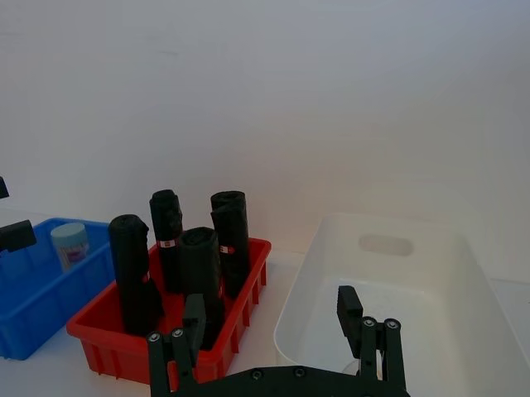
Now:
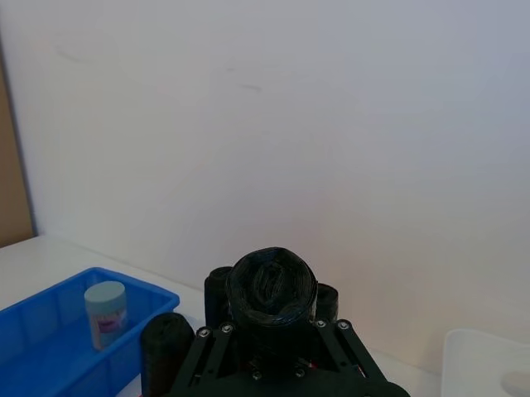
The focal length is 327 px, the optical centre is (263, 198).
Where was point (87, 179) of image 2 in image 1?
[28, 148]
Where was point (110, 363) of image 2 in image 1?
[84, 273]
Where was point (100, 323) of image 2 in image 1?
[68, 254]
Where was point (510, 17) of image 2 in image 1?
out of view
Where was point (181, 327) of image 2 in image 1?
[136, 219]
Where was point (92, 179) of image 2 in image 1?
[33, 147]
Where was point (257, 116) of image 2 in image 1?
[176, 77]
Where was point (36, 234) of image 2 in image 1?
out of view
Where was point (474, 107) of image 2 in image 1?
[326, 60]
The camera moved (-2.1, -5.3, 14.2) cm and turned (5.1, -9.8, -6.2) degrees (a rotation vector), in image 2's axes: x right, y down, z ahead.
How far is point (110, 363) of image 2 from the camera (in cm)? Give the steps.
In image 1: (84, 273)
Lens distortion: small
Corrected for the turn = (84, 273) rotated by (-5.1, 9.8, 6.2) degrees = (140, 281)
Disparity in y = 281 - 363 = -82 px
Pixels from centre = 281 - 198 = 83 px
Depth = (focal length * move down - pixels from centre * move ahead) / disparity = (327 * (-5.3) - 83 * 14.2) / (-82) = (-1733.1 - 1178.6) / (-82) = -2911.7 / (-82) = 35.5 cm
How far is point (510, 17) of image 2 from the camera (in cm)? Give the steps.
In image 1: out of view, so can't triangulate
Estimated depth ~ 29.9 cm
